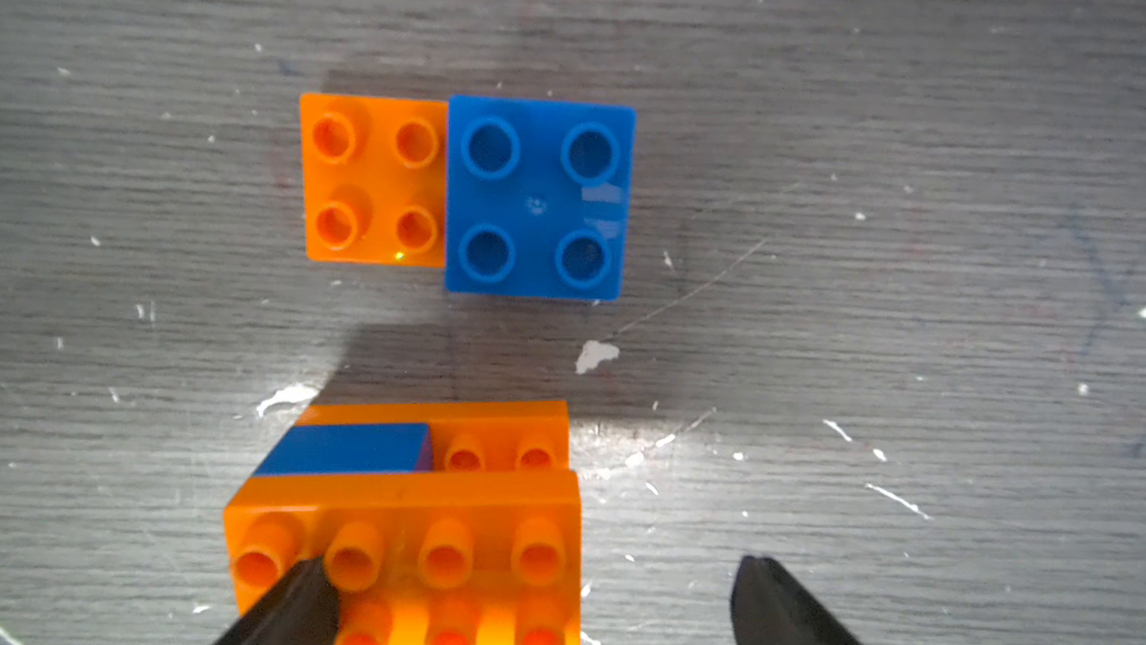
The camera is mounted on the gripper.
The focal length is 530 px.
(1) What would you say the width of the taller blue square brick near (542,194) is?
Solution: 3.0 cm
